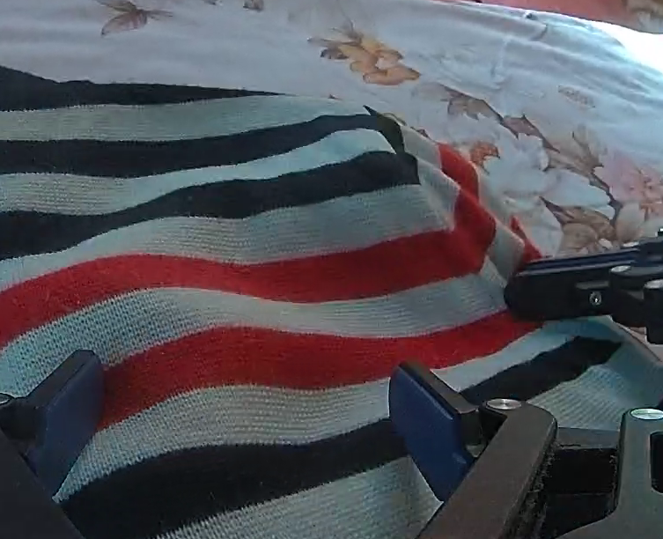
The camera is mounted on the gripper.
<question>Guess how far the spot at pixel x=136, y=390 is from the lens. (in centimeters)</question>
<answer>Looks like 16.8 cm.</answer>
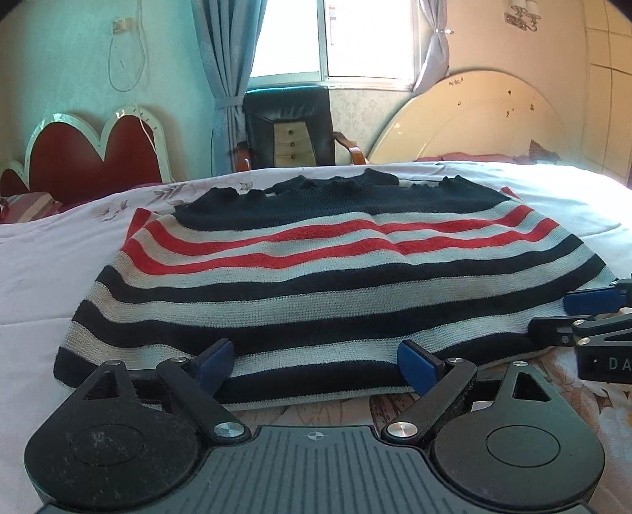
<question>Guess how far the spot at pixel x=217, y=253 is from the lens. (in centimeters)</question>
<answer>Looks like 24.6 cm.</answer>
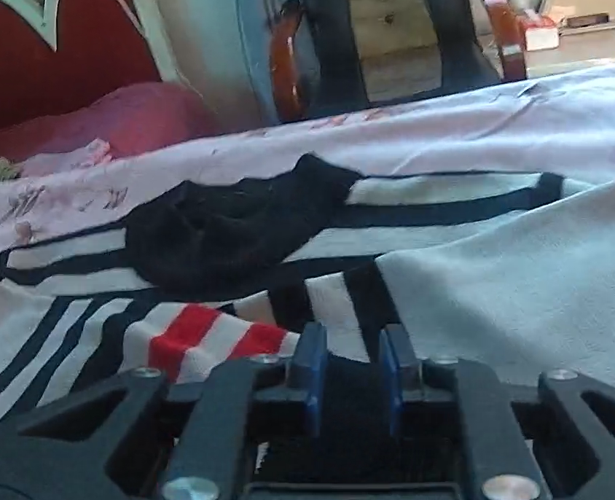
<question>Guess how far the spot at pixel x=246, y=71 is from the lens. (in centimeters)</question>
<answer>Looks like 166.2 cm.</answer>
